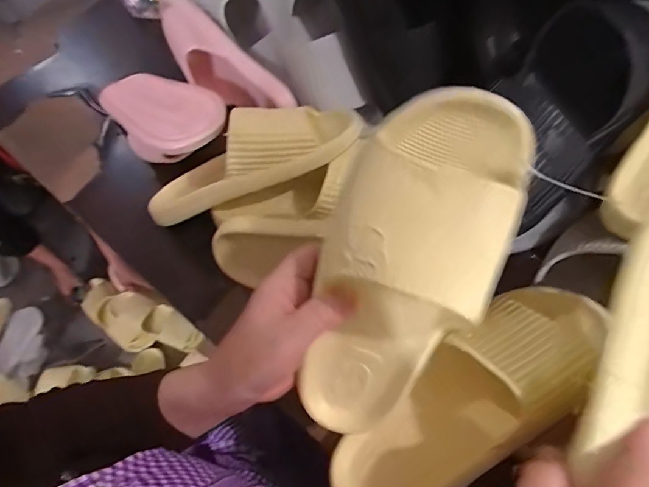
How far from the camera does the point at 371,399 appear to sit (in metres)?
0.30

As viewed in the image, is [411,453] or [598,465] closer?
[598,465]

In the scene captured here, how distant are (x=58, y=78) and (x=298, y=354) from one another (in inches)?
24.63

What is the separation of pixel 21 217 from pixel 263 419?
122.8 centimetres

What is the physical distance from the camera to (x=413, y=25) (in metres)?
0.41

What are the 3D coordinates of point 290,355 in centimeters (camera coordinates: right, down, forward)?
(-2.2, 7.1, 26.0)

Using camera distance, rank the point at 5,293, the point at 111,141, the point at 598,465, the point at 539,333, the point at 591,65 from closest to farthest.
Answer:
the point at 598,465 → the point at 539,333 → the point at 591,65 → the point at 111,141 → the point at 5,293

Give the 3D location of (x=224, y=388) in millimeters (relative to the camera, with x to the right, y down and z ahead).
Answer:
(-66, 95, 269)

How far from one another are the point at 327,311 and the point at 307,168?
174 millimetres

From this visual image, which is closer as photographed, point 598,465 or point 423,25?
point 598,465

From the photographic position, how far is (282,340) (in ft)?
0.85

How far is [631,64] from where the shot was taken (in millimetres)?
334

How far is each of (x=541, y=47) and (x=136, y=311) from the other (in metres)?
1.16

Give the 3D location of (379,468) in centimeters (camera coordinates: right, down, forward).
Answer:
(4.3, 17.8, 32.4)

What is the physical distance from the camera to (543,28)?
36.3 centimetres

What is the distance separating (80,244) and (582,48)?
4.969 feet

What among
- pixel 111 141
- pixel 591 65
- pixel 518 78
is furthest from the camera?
pixel 111 141

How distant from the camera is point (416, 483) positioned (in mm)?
309

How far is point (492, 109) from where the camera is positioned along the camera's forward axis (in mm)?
235

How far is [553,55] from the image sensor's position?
1.200 feet

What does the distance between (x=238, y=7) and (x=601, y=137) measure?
1.411 feet

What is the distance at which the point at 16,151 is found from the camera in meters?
0.58

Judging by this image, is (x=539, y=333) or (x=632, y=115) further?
(x=632, y=115)
